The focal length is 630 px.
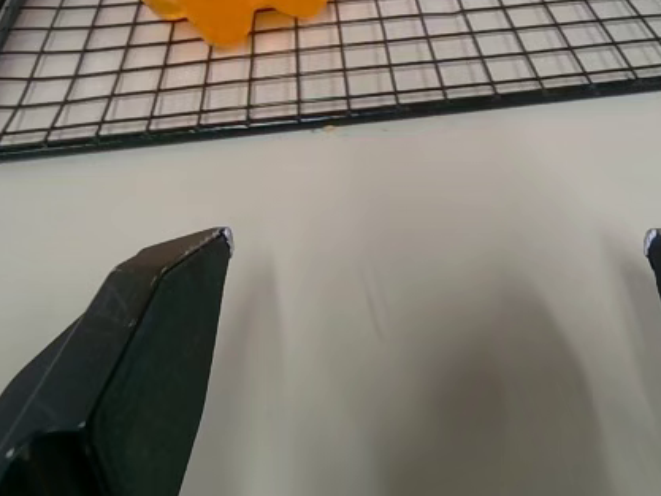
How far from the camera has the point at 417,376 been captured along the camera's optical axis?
11.1cm

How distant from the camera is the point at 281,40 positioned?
0.185 metres

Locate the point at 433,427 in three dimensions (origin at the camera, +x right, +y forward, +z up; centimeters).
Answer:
(1.7, 10.6, -3.0)

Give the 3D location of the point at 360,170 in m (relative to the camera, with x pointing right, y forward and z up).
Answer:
(0.007, 0.144, 0.018)

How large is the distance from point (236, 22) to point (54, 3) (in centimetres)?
7.3

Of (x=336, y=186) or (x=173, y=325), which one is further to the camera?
(x=336, y=186)

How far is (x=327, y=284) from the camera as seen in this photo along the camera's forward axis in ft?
0.414

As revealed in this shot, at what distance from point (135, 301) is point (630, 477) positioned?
7.8cm

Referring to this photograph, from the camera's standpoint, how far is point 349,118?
0.157 metres

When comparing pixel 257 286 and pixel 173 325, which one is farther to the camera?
pixel 257 286

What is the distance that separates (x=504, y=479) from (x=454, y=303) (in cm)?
3.4

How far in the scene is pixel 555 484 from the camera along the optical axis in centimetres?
9.8

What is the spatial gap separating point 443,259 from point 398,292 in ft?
0.039

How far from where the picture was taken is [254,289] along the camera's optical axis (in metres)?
0.128

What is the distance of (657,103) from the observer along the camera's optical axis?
5.80 inches

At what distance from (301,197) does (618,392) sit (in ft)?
0.248

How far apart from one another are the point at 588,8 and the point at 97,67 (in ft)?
0.484

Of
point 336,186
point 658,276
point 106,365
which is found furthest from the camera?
point 336,186

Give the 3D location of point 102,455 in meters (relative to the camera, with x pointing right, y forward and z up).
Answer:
(-0.022, 0.064, -0.020)

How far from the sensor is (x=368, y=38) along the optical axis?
0.180 meters

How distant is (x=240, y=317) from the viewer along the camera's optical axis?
124 millimetres

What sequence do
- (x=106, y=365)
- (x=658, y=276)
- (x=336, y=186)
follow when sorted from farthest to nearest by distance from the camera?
(x=336, y=186) → (x=658, y=276) → (x=106, y=365)
